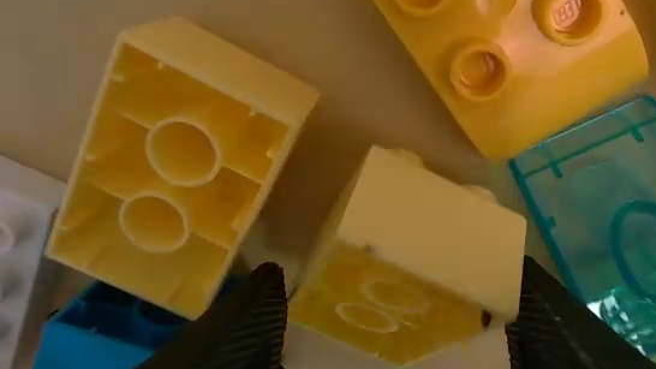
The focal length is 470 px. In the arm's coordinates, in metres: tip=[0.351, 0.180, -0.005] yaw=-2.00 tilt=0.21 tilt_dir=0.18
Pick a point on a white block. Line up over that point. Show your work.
White block: pixel (24, 243)
Going straight down, the gripper lands at: (397, 285)
Error right in the image ≈ -0.085 m
Error up in the image ≈ 0.003 m
Image right, in the arm's axes = (cos(yaw), sin(yaw)) = (cos(-2.00), sin(-2.00)) = (-0.416, -0.909)
Image up, in the arm's axes = (-sin(yaw), cos(yaw)) = (0.909, -0.416)
Move = error right * image right + error up * image up = -0.085 * (-0.416, -0.909) + 0.003 * (0.909, -0.416) = (0.038, 0.076) m
New position = tip + move = (0.351, 0.180) + (0.038, 0.076) = (0.389, 0.256) m
Distance to move = sqrt(0.038^2 + 0.076^2) = 0.085 m
Lined up before moving (within 0.02 m)? 0.085 >= 0.02, so no
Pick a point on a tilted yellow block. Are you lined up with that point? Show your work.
Tilted yellow block: pixel (421, 232)
Going straight down, the gripper lands at: (397, 285)
Error right in the image ≈ 0.006 m
Error up in the image ≈ 0.019 m
Image right, in the arm's axes = (cos(yaw), sin(yaw)) = (cos(-2.00), sin(-2.00)) = (-0.416, -0.909)
Image up, in the arm's axes = (-sin(yaw), cos(yaw)) = (0.909, -0.416)
Move = error right * image right + error up * image up = 0.006 * (-0.416, -0.909) + 0.019 * (0.909, -0.416) = (0.015, -0.013) m
New position = tip + move = (0.351, 0.180) + (0.015, -0.013) = (0.366, 0.167) m
Distance to move = sqrt(0.015^2 + (-0.013)^2) = 0.01985 m
Lined up (within 0.02 m)? 0.01985 < 0.02, so yes
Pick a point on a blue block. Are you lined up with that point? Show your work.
Blue block: pixel (90, 351)
Going straight down, the gripper lands at: (397, 285)
Error right in the image ≈ -0.056 m
Error up in the image ≈ -0.007 m
Image right, in the arm's axes = (cos(yaw), sin(yaw)) = (cos(-2.00), sin(-2.00)) = (-0.416, -0.909)
Image up, in the arm's axes = (-sin(yaw), cos(yaw)) = (0.909, -0.416)
Move = error right * image right + error up * image up = -0.056 * (-0.416, -0.909) + (-0.007) * (0.909, -0.416) = (0.017, 0.054) m
New position = tip + move = (0.351, 0.180) + (0.017, 0.054) = (0.368, 0.234) m
Distance to move = sqrt(0.017^2 + 0.054^2) = 0.057 m
Lined up (within 0.02 m)? 0.057 >= 0.02, so no
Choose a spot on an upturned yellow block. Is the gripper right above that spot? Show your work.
Upturned yellow block: pixel (174, 160)
Going straight down, the gripper lands at: (397, 285)
Error right in the image ≈ -0.040 m
Error up in the image ≈ 0.028 m
Image right, in the arm's axes = (cos(yaw), sin(yaw)) = (cos(-2.00), sin(-2.00)) = (-0.416, -0.909)
Image up, in the arm's axes = (-sin(yaw), cos(yaw)) = (0.909, -0.416)
Move = error right * image right + error up * image up = -0.040 * (-0.416, -0.909) + 0.028 * (0.909, -0.416) = (0.042, 0.025) m
New position = tip + move = (0.351, 0.180) + (0.042, 0.025) = (0.393, 0.205) m
Distance to move = sqrt(0.042^2 + 0.025^2) = 0.049 m
Lined up (within 0.02 m)? 0.049 >= 0.02, so no
